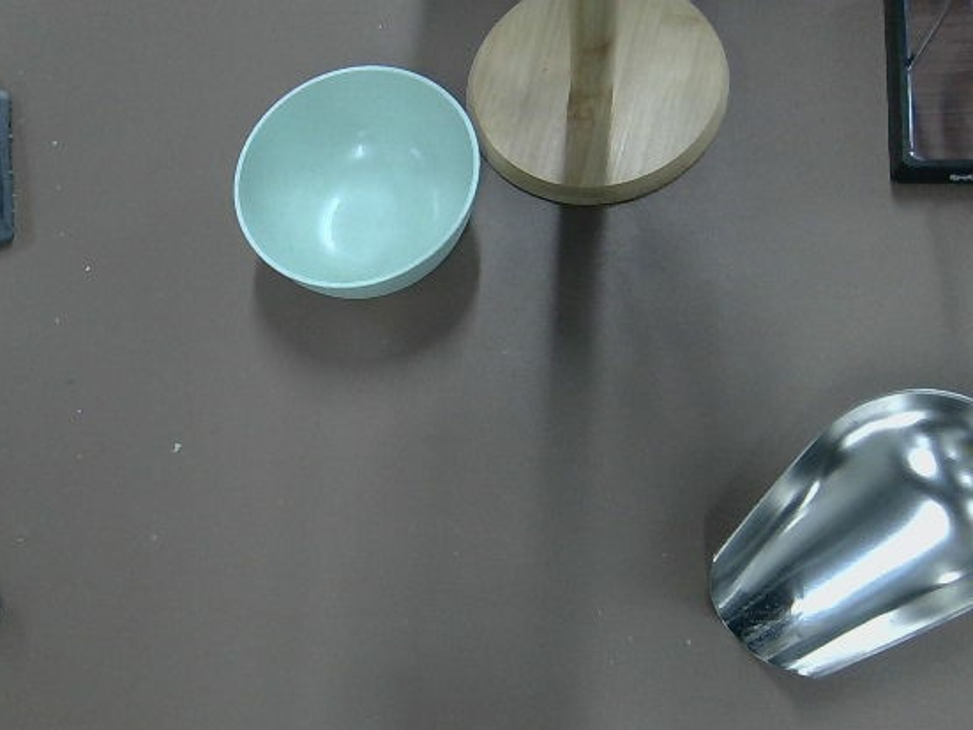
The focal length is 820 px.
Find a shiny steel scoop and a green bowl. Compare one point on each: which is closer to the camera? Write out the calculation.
Shiny steel scoop: pixel (850, 561), depth: about 37.6 cm
Green bowl: pixel (359, 167), depth: about 48.7 cm
Depths: 37.6 < 48.7
Answer: shiny steel scoop
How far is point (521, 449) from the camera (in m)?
0.439
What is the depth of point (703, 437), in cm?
42.4
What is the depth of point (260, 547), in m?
0.451
